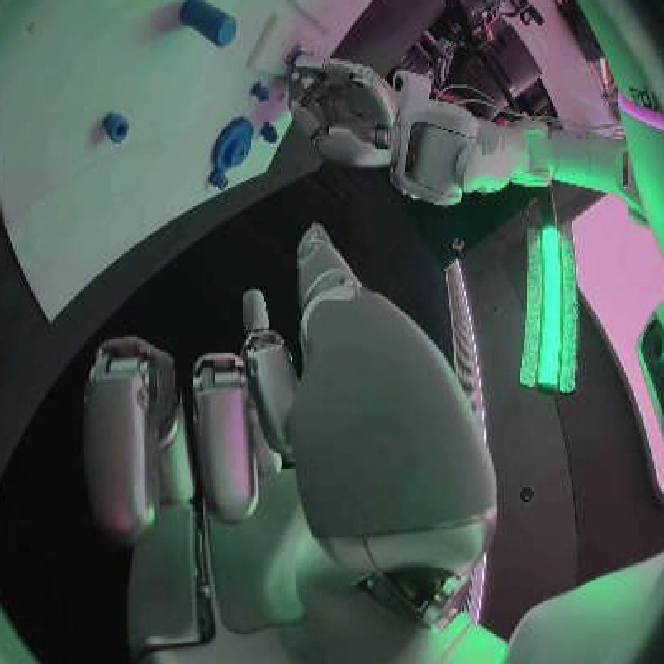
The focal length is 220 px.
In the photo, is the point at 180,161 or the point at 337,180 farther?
the point at 337,180

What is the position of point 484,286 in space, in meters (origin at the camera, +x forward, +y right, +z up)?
(1.919, 1.520, 0.363)

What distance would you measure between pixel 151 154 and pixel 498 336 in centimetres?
206.9

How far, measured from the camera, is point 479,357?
159.3 centimetres

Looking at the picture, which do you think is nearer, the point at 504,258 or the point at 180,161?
the point at 180,161

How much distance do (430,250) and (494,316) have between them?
1.043 metres

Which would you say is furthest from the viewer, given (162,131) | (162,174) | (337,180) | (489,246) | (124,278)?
(489,246)

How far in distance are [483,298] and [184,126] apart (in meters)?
2.346

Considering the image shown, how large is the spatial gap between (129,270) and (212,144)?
6.33 inches

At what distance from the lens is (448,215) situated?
2.271 m

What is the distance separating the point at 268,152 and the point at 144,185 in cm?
24.6

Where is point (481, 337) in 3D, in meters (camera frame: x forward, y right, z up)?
(1.672, 1.277, -0.034)

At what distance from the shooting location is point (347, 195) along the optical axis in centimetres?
153.4

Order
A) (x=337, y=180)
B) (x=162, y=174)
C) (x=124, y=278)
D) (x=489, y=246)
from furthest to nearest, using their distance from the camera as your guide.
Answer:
(x=489, y=246), (x=337, y=180), (x=124, y=278), (x=162, y=174)

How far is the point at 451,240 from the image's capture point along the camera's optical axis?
235.9cm

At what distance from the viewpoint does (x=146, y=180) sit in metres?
0.140

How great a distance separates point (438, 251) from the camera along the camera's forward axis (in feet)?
7.980

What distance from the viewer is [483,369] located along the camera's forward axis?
4.970ft

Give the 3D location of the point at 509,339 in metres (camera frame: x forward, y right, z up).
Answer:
(1.445, 1.397, -0.040)

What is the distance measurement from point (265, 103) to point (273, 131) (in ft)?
0.150

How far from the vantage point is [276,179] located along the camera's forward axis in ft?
1.581

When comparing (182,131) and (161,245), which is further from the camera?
(161,245)

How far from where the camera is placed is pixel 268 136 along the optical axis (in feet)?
0.873
